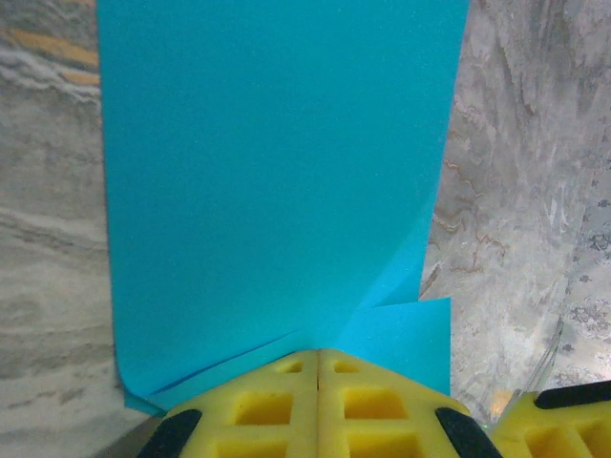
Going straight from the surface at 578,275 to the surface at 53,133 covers 67 centimeters.
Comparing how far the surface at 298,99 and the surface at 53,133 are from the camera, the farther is the surface at 298,99.
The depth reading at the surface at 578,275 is 55 centimeters.
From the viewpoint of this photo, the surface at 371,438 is 6 centimeters away.
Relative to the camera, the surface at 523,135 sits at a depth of 20 centimeters.
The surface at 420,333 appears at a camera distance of 12 centimeters.
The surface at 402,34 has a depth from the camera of 10 centimeters.
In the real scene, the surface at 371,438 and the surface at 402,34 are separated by 9 centimeters, point to point.
